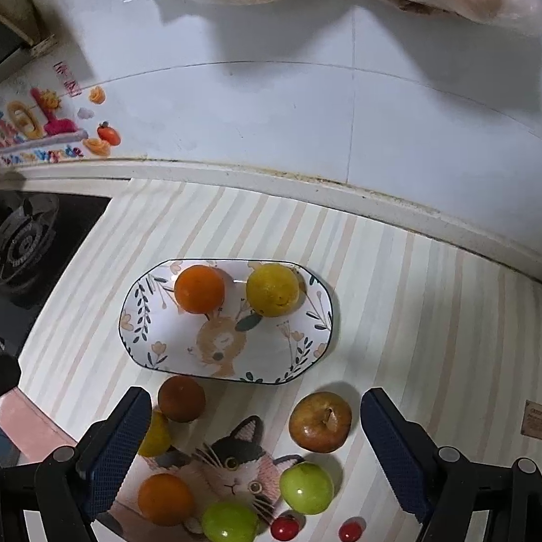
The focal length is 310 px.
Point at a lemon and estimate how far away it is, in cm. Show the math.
Pixel: (271, 286)
Edges: (245, 290), (299, 290)
Apparent size = 299 − 245 = 54 px
True size ≈ 6.0 cm
Distance = focal length × true size ÷ apparent size = 310 × 6.0 ÷ 54 = 34.4 cm
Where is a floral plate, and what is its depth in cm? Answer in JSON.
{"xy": [236, 344], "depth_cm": 37.1}
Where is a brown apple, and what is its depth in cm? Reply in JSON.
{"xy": [321, 418], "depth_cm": 27.8}
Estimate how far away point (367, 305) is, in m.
0.38
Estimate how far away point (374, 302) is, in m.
0.38
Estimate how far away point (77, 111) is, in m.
0.42
